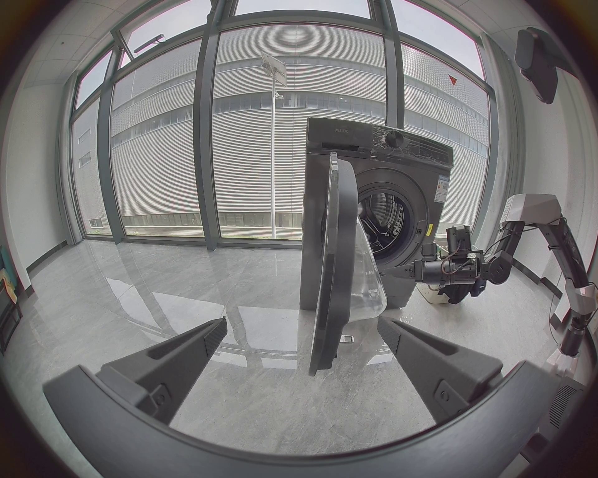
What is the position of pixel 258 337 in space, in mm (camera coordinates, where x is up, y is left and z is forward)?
(-437, 177, 636)

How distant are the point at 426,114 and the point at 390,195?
1.261 m

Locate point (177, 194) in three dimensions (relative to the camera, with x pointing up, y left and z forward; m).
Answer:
(0.412, 1.138, 1.277)

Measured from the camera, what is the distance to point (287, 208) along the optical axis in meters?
1.338

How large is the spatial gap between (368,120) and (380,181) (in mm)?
915

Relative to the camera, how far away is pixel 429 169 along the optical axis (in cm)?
46.9

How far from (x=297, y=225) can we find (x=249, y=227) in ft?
1.429

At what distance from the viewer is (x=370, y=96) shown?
3.055 ft

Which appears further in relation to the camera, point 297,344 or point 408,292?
point 408,292

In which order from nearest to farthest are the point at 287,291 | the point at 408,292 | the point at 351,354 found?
the point at 351,354, the point at 408,292, the point at 287,291

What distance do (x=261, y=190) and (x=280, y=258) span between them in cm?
57.5

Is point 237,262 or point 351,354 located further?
point 237,262

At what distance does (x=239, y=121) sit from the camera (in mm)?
1049

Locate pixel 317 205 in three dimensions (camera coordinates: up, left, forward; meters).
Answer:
(0.116, -0.068, 0.557)

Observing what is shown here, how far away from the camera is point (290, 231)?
142.1cm

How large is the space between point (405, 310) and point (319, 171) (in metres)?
0.861

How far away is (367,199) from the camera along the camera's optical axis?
0.571m

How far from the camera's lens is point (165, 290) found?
2.723 feet

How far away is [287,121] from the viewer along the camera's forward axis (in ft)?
3.449

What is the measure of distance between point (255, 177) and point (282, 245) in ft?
2.031

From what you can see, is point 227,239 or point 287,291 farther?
point 227,239

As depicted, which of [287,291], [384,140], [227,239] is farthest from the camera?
[227,239]

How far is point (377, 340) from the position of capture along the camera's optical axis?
0.615 meters
